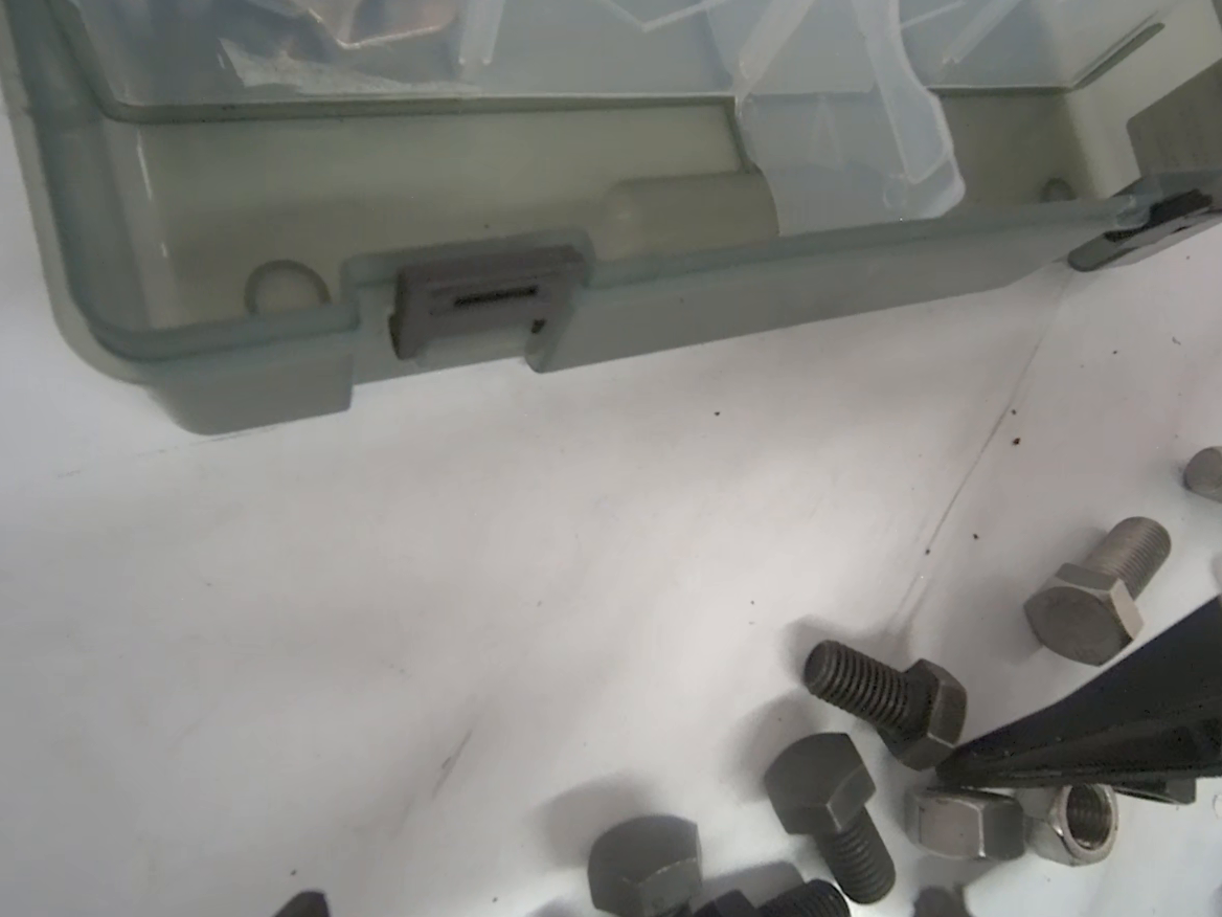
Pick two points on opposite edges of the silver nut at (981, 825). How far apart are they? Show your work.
Actual size: about 2.8 cm
Edges: (907, 821), (1025, 828)
Size in the image = sqrt((1025 - 907)^2 + (828 - 821)^2) = 118 px
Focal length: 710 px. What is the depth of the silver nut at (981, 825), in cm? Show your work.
Depth = focal length * actual size / size in the image = 710 * 2.8 / 118 = 16.8 cm
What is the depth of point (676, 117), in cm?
18.3
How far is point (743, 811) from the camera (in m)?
0.16
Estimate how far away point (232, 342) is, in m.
0.10
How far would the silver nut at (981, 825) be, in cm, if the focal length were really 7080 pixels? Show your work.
Depth = focal length * actual size / size in the image = 7080 * 2.8 / 118 = 168.0 cm
